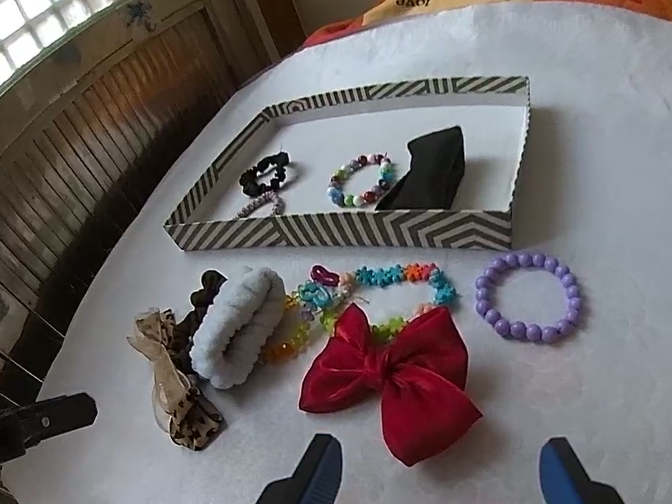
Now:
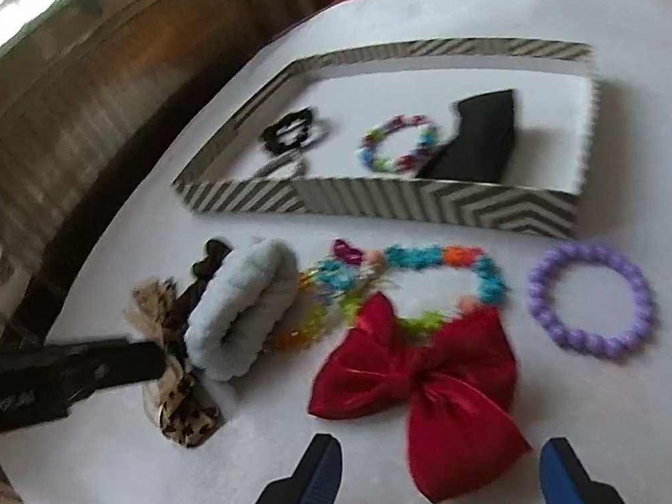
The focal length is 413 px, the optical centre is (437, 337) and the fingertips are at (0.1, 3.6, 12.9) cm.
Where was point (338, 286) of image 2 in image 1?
[319, 304]
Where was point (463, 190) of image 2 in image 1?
[418, 217]
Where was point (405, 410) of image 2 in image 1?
[379, 397]
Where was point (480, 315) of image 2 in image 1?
[432, 315]
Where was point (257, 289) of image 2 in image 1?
[251, 310]
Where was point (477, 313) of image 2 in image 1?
[430, 313]
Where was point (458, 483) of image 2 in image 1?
[425, 450]
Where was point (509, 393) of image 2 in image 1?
[463, 375]
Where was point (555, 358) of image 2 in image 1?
[500, 346]
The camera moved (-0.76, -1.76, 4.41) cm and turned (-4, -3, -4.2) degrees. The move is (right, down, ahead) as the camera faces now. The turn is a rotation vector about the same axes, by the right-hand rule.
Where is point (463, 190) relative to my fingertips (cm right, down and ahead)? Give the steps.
Match in image 1: (418, 217)
Lens distortion: too large to triangulate
Estimated depth ≈ 21.1 cm
Right of the camera ≈ 1.4 cm
Down from the camera ≈ -7.9 cm
From the fingertips = (right, down, depth) - fingertips = (1.4, -7.9, 21.1) - (0.1, 3.6, 12.9) = (1.3, -11.5, 8.2) cm
Between the fingers? no
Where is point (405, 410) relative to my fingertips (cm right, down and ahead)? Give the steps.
Match in image 1: (379, 397)
Lens distortion: small
Corrected for the turn = (379, 397) rotated by (4, 3, 4.2) degrees = (398, 364)
Shift in y = 364 - 410 = -46 px
Pixels from centre = 364 - 337 = 27 px
Depth = (focal length * move down - pixels from centre * move ahead) / shift = (413 * (-1.76) - 27 * 4.41) / (-46) = (-726.88 - 119.07) / (-46) = -845.95 / (-46) = 18.4 cm
Right of the camera = (x - centre x) * depth / focal length = (405 - 437) * 18.4 / 413 = -1.4 cm
Down from the camera = (y - centre y) * depth / focal length = (410 - 337) * 18.4 / 413 = 3.3 cm
From the fingertips = (right, down, depth) - fingertips = (-1.4, 3.3, 18.4) - (0.1, 3.6, 12.9) = (-1.5, -0.3, 5.5) cm
Between the fingers? no
